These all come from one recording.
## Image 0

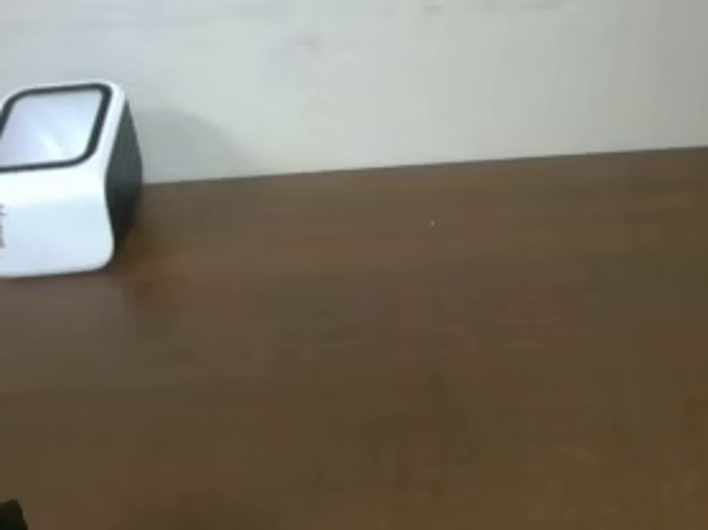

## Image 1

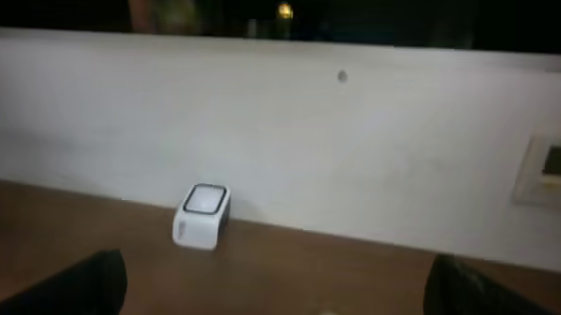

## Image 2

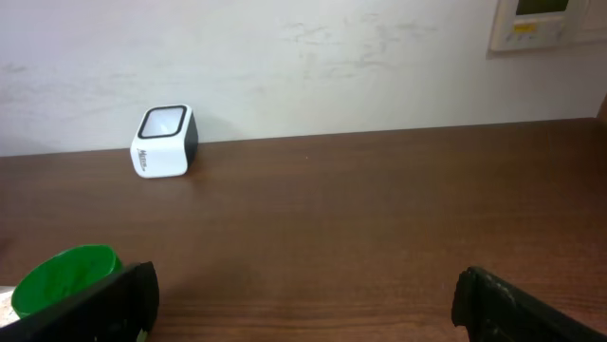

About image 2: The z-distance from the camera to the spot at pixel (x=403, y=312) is 27.0 cm.
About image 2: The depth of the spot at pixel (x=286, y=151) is 57.1 cm.
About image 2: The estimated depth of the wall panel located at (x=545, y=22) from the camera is 53.3 cm.
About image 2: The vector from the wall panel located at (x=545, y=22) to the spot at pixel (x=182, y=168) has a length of 67.7 cm.
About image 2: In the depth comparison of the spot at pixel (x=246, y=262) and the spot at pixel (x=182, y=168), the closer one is the spot at pixel (x=246, y=262).
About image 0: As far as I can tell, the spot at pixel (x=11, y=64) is 61.4 cm from the camera.
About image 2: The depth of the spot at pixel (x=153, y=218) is 42.4 cm.
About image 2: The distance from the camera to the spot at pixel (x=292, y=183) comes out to 47.3 cm.
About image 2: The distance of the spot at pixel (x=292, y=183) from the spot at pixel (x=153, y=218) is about 20.3 cm.
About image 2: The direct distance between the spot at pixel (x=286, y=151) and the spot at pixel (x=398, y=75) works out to 25.3 cm.
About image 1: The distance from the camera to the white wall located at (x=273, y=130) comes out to 62.5 cm.
